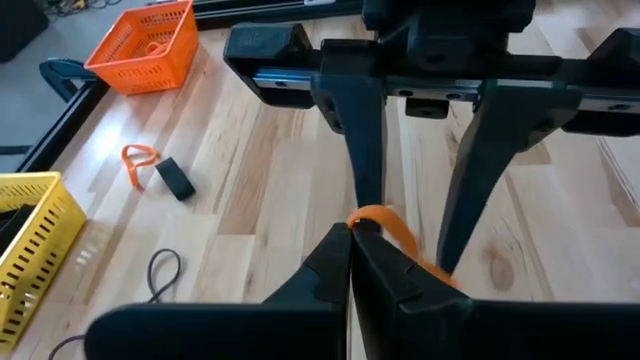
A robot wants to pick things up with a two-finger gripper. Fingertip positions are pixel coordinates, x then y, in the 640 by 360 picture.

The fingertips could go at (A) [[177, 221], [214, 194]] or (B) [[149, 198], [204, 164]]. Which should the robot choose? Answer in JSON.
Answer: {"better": "B", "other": "misses"}

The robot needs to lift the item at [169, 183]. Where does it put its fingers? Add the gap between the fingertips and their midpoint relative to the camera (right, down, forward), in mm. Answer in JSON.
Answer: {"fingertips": [[160, 193], [196, 170]], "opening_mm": 41, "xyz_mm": [-148, -1, 332]}

